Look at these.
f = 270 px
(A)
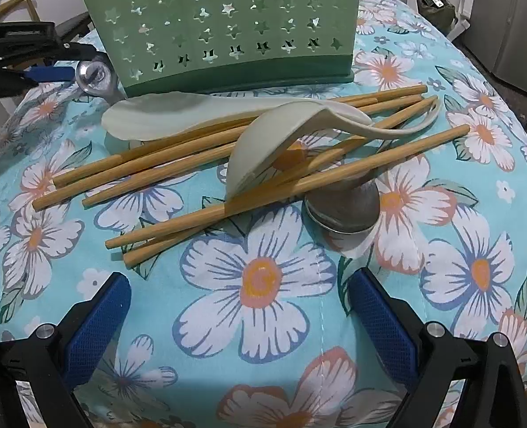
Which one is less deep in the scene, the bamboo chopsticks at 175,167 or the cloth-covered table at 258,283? cloth-covered table
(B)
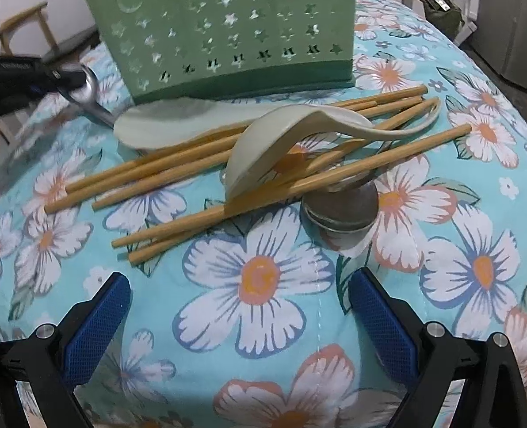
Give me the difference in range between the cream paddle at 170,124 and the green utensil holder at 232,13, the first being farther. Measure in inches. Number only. 1.4
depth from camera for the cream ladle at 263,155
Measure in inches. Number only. 4.2
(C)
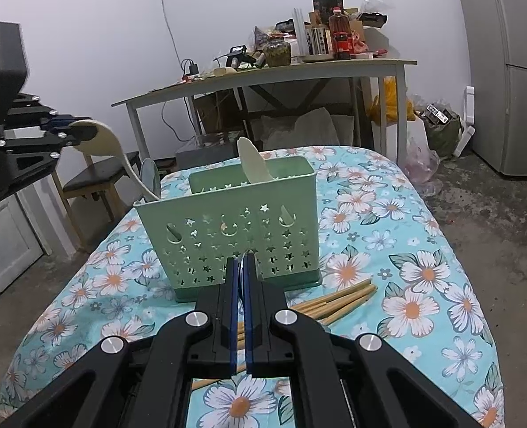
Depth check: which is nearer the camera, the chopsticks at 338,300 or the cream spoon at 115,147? cream spoon
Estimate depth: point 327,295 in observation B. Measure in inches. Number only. 4.2
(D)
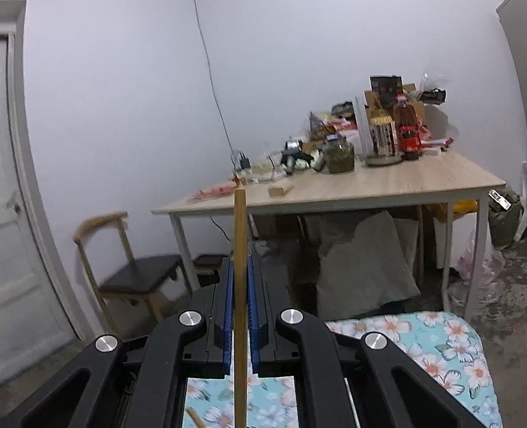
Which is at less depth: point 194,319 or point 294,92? point 194,319
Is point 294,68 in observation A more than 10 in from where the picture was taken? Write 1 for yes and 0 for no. 0
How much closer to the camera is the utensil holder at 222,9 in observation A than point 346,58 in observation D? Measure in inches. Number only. 61.5
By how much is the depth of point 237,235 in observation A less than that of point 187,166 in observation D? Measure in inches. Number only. 70.9
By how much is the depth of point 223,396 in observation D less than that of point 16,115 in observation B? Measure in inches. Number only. 18.2
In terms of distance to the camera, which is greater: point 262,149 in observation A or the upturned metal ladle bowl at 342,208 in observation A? upturned metal ladle bowl at 342,208 in observation A
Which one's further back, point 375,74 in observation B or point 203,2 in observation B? point 375,74 in observation B
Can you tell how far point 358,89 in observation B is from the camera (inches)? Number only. 7.4
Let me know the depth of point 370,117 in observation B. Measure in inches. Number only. 6.4
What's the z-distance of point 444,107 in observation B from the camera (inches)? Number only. 6.5
